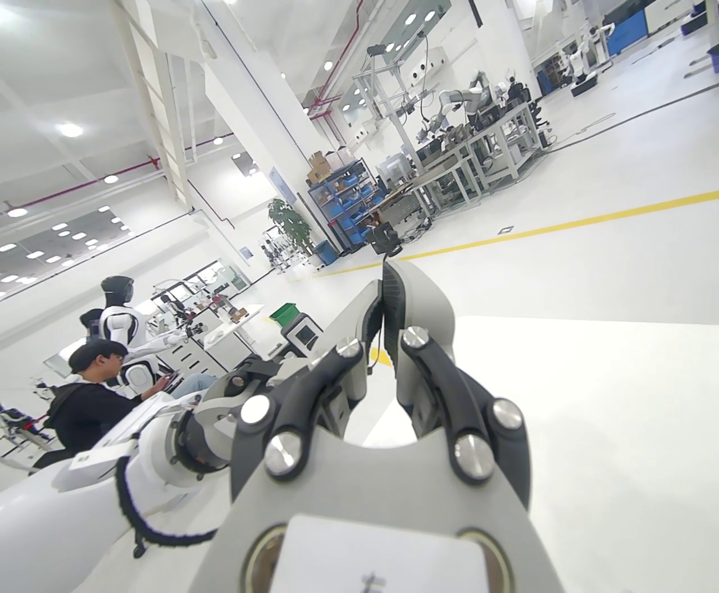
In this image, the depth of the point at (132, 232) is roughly 5574 mm.
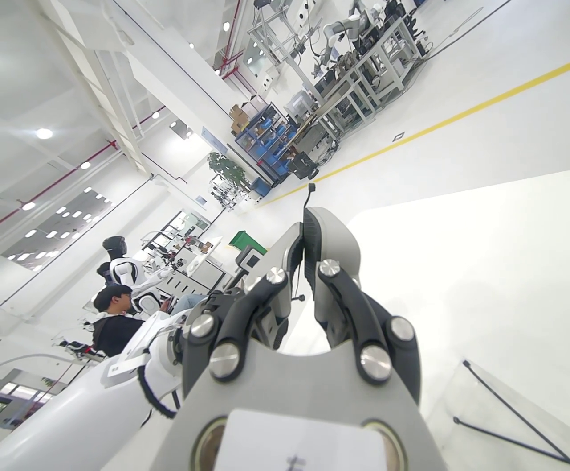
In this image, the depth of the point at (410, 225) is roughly 413 mm.
